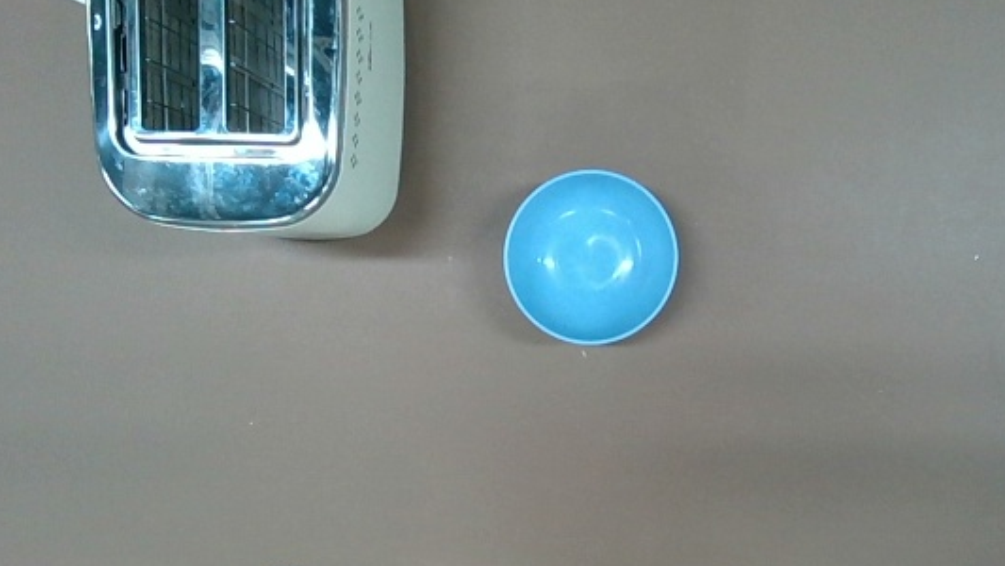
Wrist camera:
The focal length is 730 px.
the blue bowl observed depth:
60.3 centimeters
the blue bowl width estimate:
13.8 centimeters
